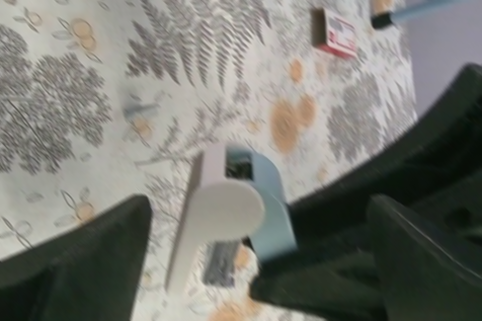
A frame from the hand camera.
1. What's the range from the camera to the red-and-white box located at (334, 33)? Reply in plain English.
Looking through the camera, the red-and-white box located at (334, 33) is about 17.0 inches away.
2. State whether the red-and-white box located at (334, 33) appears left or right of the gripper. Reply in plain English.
For alignment with the red-and-white box located at (334, 33), the direction of travel is right.
